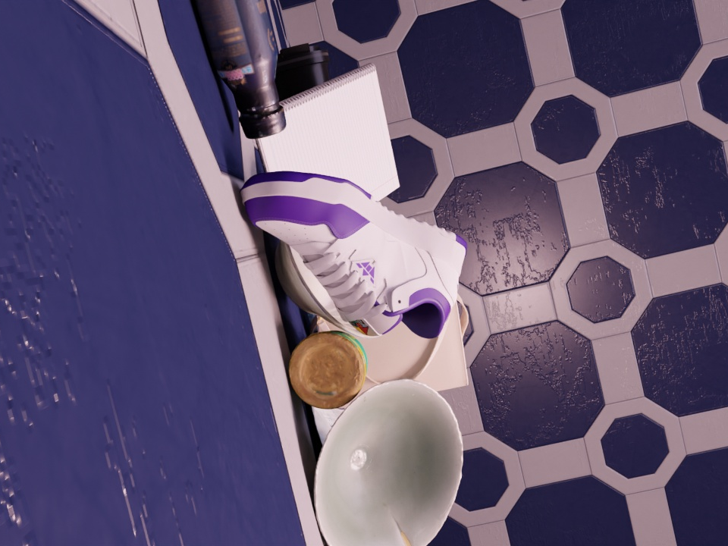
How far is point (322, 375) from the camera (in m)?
0.664
